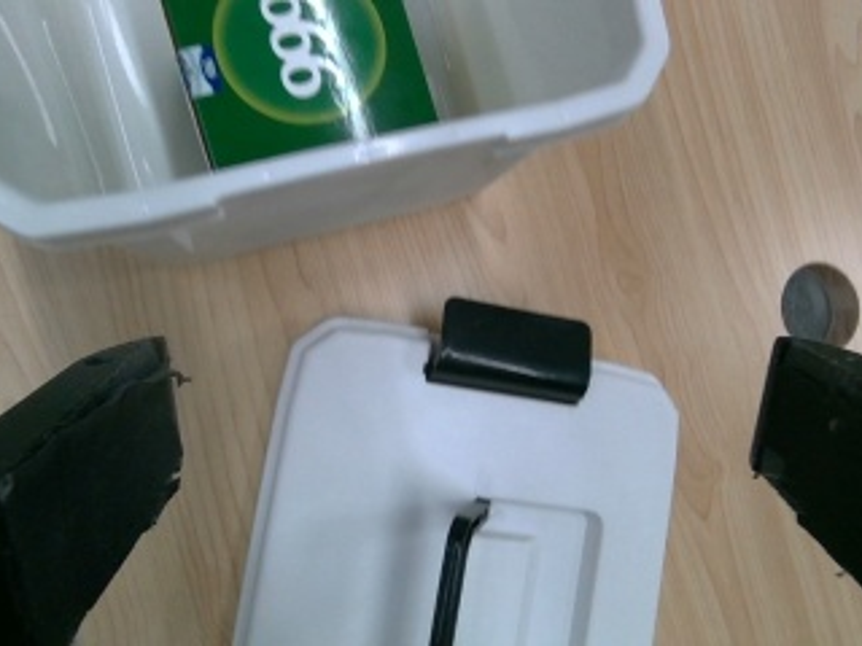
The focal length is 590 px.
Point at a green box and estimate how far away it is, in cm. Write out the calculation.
Location: (305, 76)
Edge pixels: (186, 85), (413, 40)
Span in the image = √((413 - 186)² + (85 - 40)²) = 231 px
Real span ≈ 7.4 cm
Distance from the camera = focal length × real span / span in the image = 590 × 7.4 / 231 = 18.9 cm
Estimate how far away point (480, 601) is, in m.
0.244
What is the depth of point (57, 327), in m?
0.242
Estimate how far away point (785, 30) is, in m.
0.318
